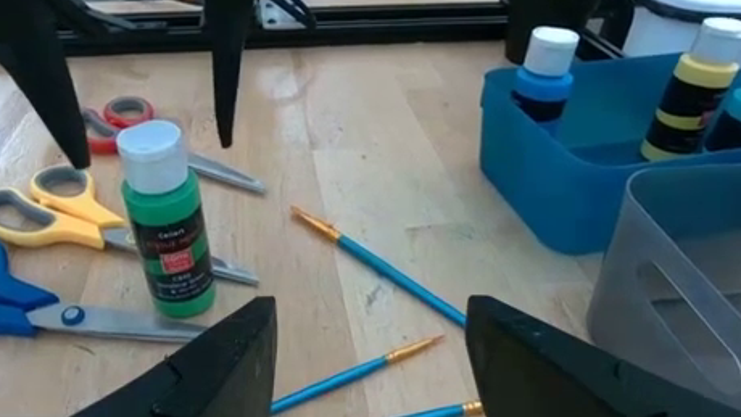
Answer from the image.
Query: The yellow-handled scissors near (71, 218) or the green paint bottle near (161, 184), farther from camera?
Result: The yellow-handled scissors
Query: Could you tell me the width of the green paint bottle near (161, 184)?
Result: 0.032 metres
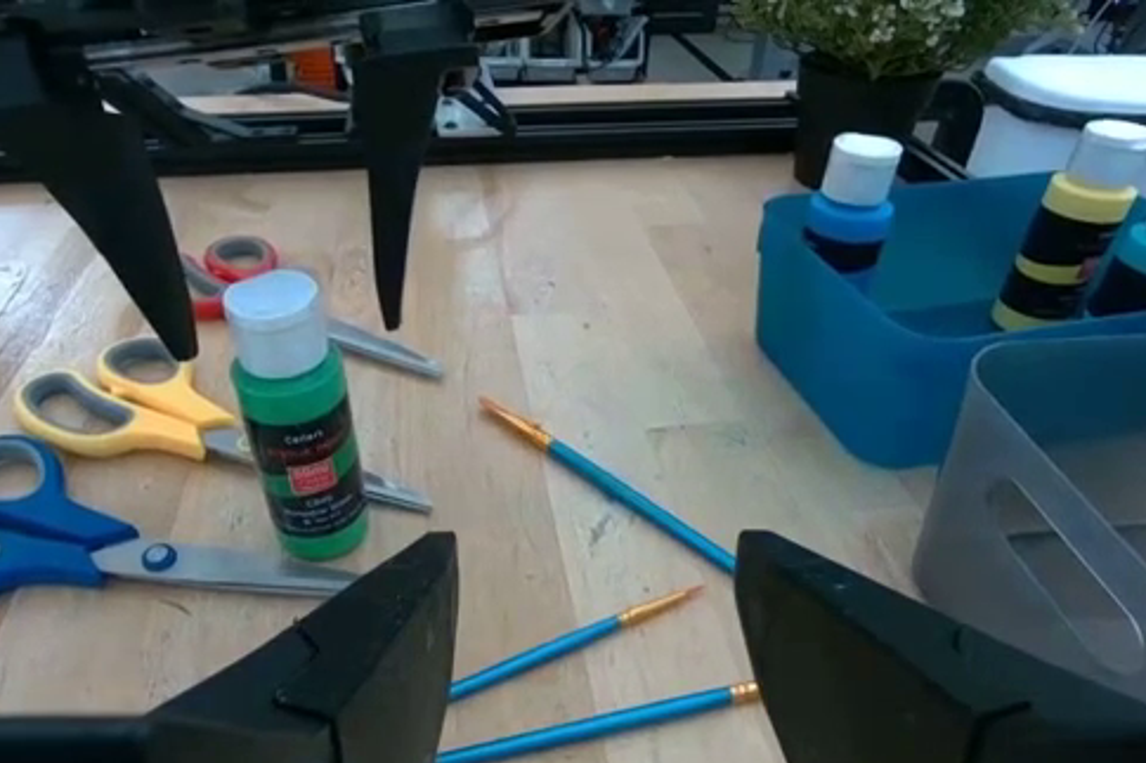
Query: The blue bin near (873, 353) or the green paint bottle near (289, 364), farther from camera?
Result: The blue bin
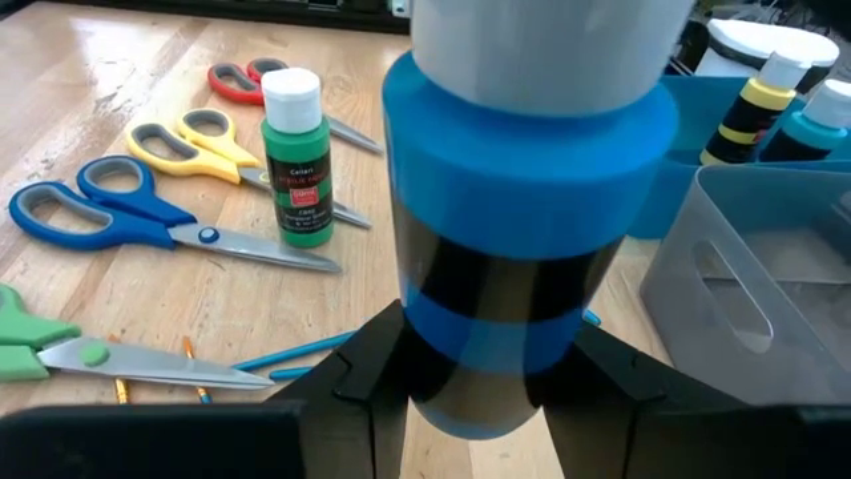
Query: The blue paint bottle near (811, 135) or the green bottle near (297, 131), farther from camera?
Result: The blue paint bottle
